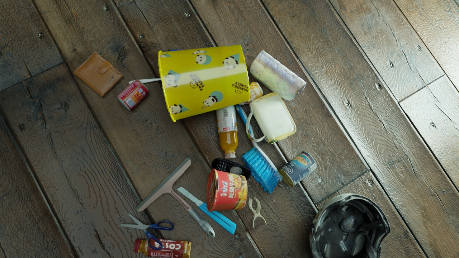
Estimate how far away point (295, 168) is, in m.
1.090
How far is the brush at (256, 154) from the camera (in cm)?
112.8
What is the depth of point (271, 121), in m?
1.105
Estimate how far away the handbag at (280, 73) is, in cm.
115.2
